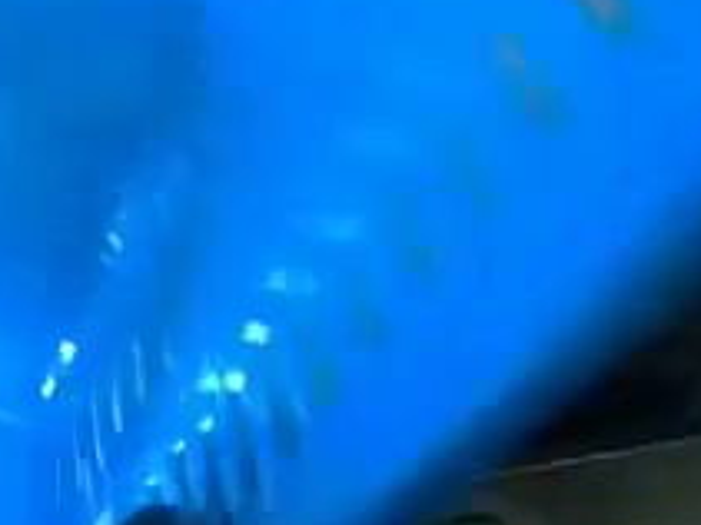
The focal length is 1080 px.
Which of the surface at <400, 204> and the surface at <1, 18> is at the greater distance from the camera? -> It would be the surface at <1, 18>.
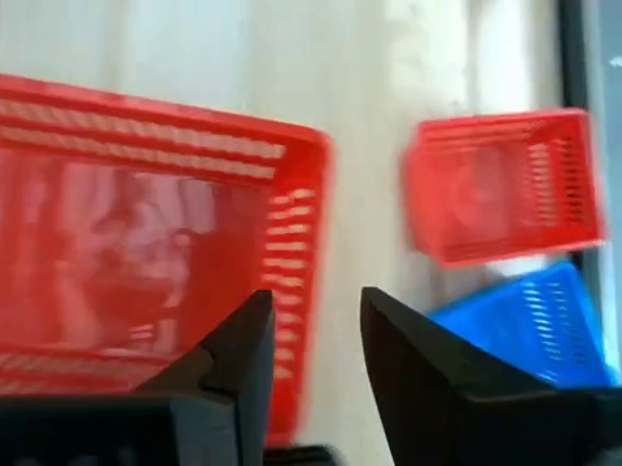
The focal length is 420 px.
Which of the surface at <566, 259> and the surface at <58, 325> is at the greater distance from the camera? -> It would be the surface at <566, 259>.
